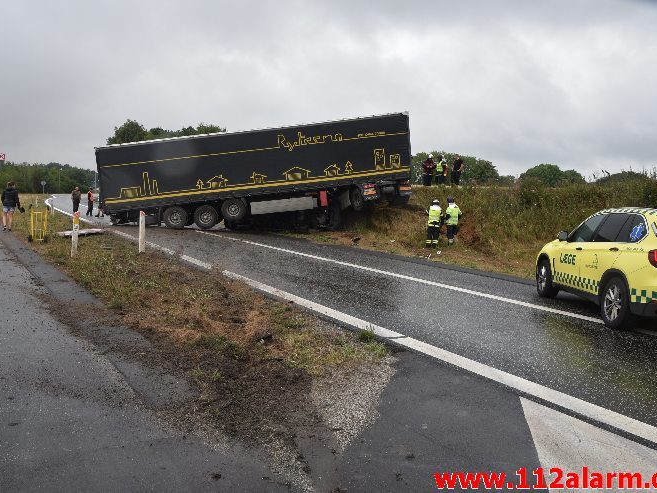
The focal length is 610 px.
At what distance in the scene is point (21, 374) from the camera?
555 centimetres

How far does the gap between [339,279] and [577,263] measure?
4.38 meters

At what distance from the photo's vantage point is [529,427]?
4.50 m

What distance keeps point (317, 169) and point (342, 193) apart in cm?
146

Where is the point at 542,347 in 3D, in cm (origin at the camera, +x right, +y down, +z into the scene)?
(240, 113, 689)

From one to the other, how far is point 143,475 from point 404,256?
1374 centimetres

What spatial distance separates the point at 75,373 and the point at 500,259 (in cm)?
1484

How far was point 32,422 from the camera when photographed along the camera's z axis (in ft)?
14.6

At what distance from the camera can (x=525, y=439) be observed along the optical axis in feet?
14.0

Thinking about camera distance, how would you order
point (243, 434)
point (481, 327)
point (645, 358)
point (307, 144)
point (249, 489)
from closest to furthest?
point (249, 489) → point (243, 434) → point (645, 358) → point (481, 327) → point (307, 144)

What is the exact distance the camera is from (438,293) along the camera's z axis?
10442 mm

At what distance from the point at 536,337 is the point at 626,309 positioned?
1308mm

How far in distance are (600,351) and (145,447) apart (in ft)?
16.5

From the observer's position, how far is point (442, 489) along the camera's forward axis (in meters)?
3.60

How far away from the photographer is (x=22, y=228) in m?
22.1

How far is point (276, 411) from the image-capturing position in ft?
15.6

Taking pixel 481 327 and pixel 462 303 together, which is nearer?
pixel 481 327

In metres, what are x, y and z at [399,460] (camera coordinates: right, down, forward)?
(0.46, 1.38, 3.93)

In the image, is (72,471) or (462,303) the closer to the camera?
(72,471)

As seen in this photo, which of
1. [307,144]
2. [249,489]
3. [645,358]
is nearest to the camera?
[249,489]

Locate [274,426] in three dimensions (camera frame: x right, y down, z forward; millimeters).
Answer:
(-397, 1322, 4474)

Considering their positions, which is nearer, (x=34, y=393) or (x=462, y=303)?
(x=34, y=393)

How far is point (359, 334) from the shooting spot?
282 inches
